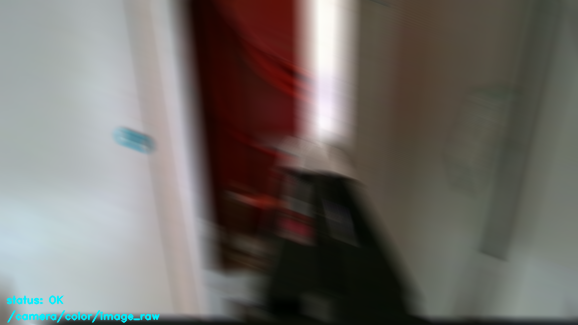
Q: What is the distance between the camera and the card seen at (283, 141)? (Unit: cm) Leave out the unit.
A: 60.2
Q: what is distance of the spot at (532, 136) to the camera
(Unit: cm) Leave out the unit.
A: 54.3
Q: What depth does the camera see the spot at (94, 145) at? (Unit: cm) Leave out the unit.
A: 74.1
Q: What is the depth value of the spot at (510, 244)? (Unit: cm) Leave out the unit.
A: 62.1
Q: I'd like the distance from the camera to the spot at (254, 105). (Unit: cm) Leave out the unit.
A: 68.5
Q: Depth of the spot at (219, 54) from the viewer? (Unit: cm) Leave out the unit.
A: 56.7
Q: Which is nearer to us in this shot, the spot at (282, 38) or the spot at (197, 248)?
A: spot at (282, 38)
